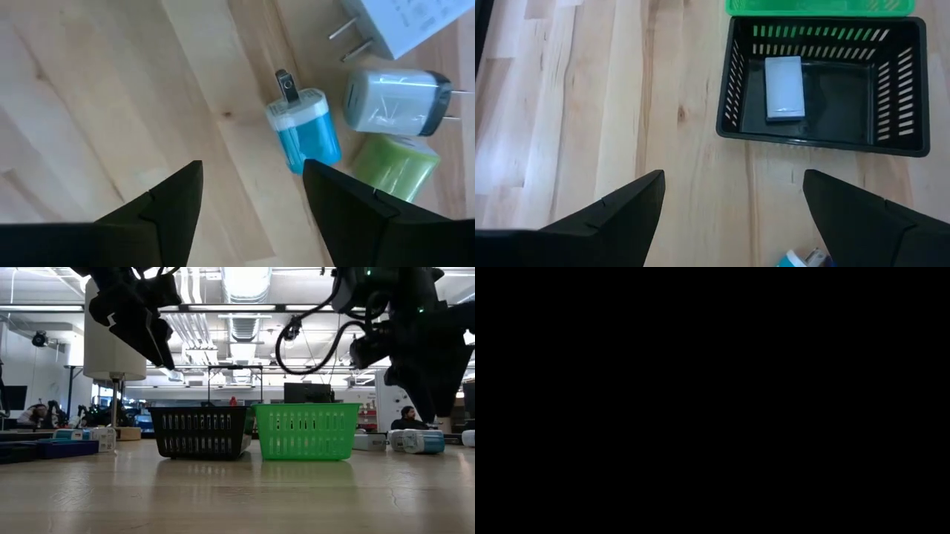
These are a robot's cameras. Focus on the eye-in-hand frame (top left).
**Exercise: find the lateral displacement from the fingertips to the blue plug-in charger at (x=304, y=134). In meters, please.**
The left/right gap between the gripper fingers and the blue plug-in charger at (x=304, y=134) measures 0.022 m right.

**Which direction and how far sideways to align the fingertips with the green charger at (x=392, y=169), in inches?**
The lateral offset of the green charger at (x=392, y=169) from the gripper fingertips is 2.7 in right.

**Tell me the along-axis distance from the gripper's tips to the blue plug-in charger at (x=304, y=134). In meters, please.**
Projected onto the approach axis, the distance from the fingertips to the blue plug-in charger at (x=304, y=134) comes to 0.010 m.

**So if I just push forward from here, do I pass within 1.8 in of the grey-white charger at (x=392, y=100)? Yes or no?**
No.

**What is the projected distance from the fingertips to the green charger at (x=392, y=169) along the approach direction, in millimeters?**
Counting only the direction the gripper points, the green charger at (x=392, y=169) is ahead of the jaw tips by 11 mm.

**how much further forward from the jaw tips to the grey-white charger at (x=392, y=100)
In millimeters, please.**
The approach depth from the fingertips to the grey-white charger at (x=392, y=100) is about 8 mm.

